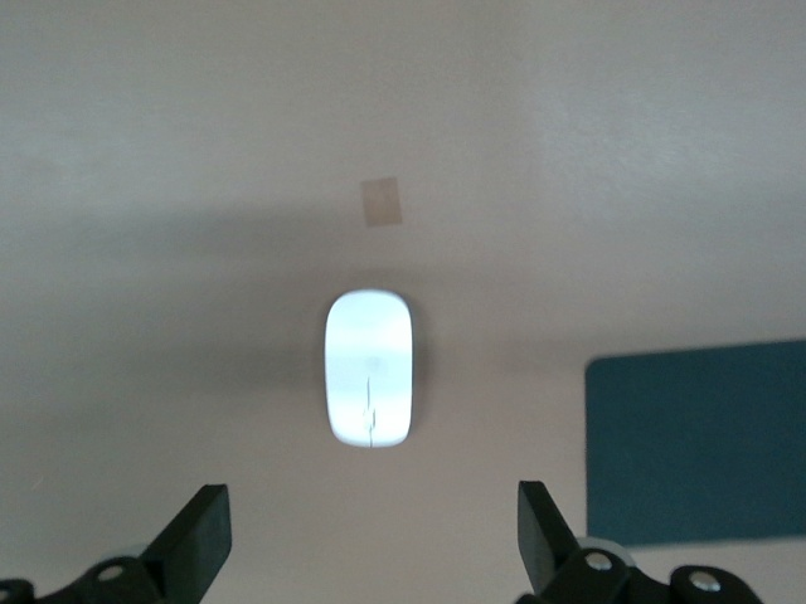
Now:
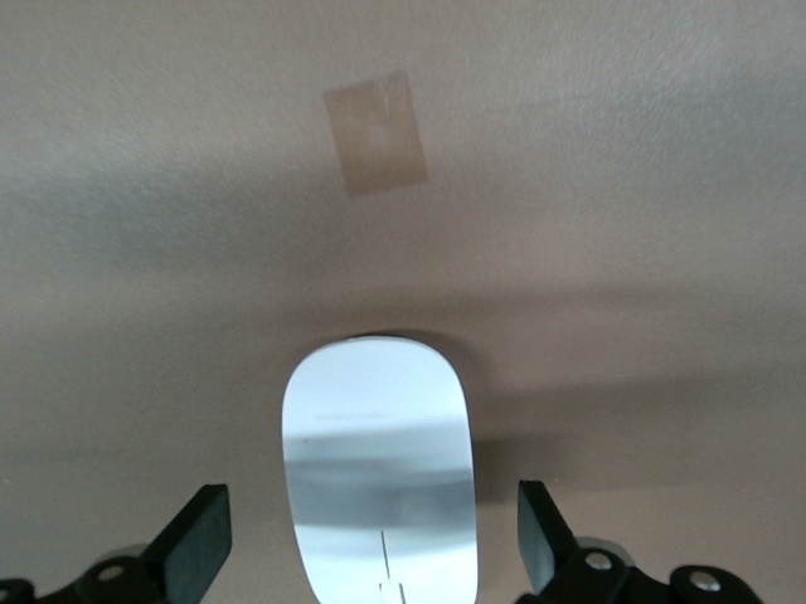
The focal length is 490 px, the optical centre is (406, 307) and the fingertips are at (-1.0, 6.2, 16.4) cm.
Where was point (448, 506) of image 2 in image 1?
[401, 373]
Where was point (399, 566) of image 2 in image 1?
[372, 405]
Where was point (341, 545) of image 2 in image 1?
[349, 384]
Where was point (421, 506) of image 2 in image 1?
[387, 369]
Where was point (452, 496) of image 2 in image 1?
[401, 369]
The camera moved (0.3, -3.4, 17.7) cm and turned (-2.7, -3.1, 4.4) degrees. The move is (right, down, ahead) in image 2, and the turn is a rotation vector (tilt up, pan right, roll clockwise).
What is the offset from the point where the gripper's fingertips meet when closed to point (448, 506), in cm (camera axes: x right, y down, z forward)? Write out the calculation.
Match in image 1: (401, 373)
Lens distortion: small
Corrected for the turn = (401, 373) rotated by (2.7, 3.1, -4.4) degrees = (432, 349)
Disparity in y = 349 - 506 = -157 px
Pixels from centre = 349 - 307 = 42 px
Depth = (focal length × move down - pixels from centre × move ahead) / disparity = (490 × (-3.4) - 42 × 17.7) / (-157) = (-1666 - 743.4) / (-157) = -2409.4 / (-157) = 15.3 cm
Right of the camera = (x - centre x) × depth / focal length = (448 - 406) × 15.3 / 490 = 1.3 cm
Down from the camera = (y - centre y) × depth / focal length = (506 - 307) × 15.3 / 490 = 6.2 cm
From the fingertips = (right, down, depth) - fingertips = (1.3, 6.2, 15.3) - (-1.0, 6.2, 16.4) = (2.3, 0.0, -1.1) cm
If I closed now, would that point be between the fingertips? maybe
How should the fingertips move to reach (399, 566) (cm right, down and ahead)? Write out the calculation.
Match in image 1: (372, 405)
Lens distortion: small
Corrected for the turn = (372, 405) rotated by (2.7, 3.1, -4.4) degrees = (405, 382)
Disparity in y = 382 - 566 = -184 px
Pixels from centre = 382 - 307 = 75 px
Depth = (focal length × move down - pixels from centre × move ahead) / disparity = (490 × (-3.4) - 75 × 17.7) / (-184) = (-1666 - 1327.5) / (-184) = -2993.5 / (-184) = 16.3 cm
Right of the camera = (x - centre x) × depth / focal length = (399 - 406) × 16.3 / 490 = -0.2 cm
Down from the camera = (y - centre y) × depth / focal length = (566 - 307) × 16.3 / 490 = 8.6 cm
From the fingertips = (right, down, depth) - fingertips = (-0.2, 8.6, 16.3) - (-1.0, 6.2, 16.4) = (0.8, 2.4, -0.1) cm
If I closed now, would that point be between the fingertips? no
